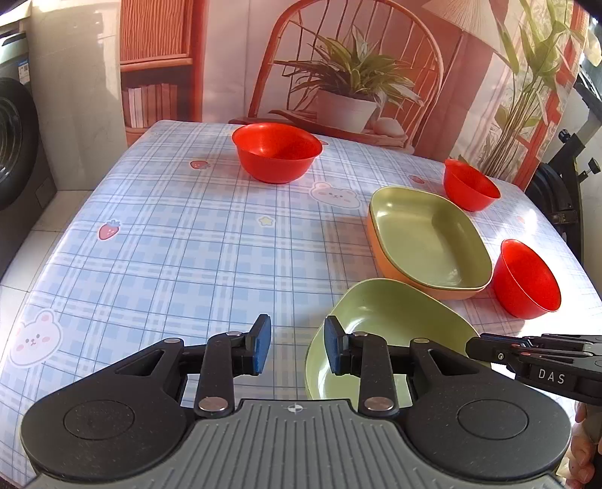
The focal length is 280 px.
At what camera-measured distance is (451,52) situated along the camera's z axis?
0.431 meters

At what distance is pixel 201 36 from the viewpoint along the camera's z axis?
0.406m

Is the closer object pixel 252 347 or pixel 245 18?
pixel 252 347

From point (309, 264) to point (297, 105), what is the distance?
43.2 centimetres

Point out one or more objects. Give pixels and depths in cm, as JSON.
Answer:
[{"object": "tabletop", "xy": [180, 255], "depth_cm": 24.3}, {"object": "orange plate", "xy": [383, 259], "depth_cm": 24.6}]

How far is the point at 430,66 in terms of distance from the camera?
1.529ft

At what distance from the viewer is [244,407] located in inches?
2.31

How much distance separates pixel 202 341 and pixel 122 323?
6.8 cm

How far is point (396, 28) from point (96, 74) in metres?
0.969

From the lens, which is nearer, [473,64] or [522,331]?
[522,331]

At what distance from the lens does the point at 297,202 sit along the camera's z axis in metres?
0.328

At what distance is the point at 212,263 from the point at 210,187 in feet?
0.388

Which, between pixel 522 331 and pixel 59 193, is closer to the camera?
pixel 522 331

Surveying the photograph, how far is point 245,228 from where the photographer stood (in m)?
0.282

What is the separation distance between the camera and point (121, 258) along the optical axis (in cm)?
22.7

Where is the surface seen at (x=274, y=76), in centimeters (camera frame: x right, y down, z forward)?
(-4.4, -36.1, 49.3)

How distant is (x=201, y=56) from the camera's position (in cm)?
43.9

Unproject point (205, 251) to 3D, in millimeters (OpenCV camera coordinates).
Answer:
(-82, -2, 253)
